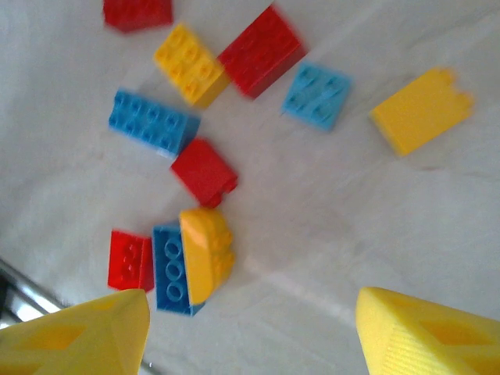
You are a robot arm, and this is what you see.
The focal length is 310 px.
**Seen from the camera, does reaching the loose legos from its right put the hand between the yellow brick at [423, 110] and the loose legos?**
Yes

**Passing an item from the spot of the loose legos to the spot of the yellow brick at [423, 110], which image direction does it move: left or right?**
Right

